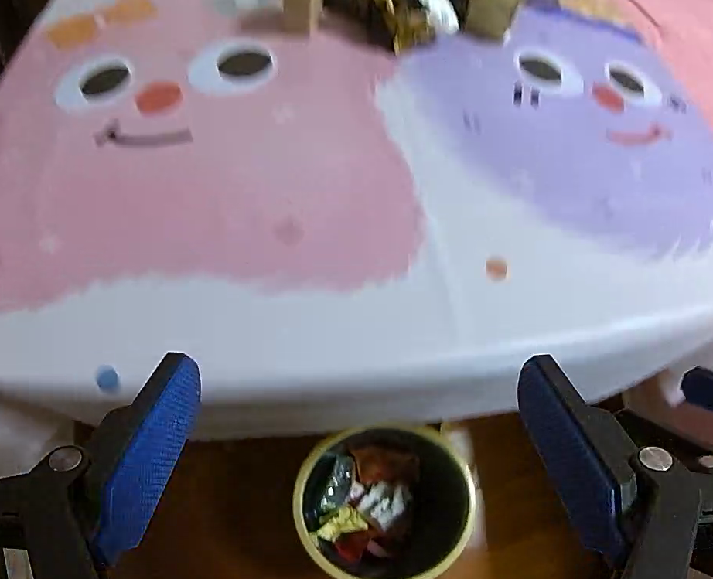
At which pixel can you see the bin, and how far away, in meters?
(455, 549), 0.576 meters

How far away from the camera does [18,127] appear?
297 mm

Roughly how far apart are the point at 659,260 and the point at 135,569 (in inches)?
37.12

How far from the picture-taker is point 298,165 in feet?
0.980

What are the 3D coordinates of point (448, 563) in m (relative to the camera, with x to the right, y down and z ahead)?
(0.123, 0.377, 0.565)

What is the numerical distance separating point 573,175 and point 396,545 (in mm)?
682

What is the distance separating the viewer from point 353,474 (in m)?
0.796

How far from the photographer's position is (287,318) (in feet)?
0.824

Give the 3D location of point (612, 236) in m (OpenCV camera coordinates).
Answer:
(0.179, -0.033, 0.298)

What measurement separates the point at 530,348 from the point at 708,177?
27.6cm

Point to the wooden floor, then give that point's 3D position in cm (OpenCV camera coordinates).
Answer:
(214, 560), at (-25.8, 50.7, 75.0)

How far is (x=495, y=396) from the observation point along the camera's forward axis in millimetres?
295

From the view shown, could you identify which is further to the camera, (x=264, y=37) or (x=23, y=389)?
(x=264, y=37)

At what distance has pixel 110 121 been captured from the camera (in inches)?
12.02

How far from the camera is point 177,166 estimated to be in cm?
29.0

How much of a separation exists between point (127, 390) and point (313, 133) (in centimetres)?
20.5

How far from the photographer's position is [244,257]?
26.5 centimetres

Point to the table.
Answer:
(339,328)

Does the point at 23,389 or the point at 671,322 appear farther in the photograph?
the point at 671,322
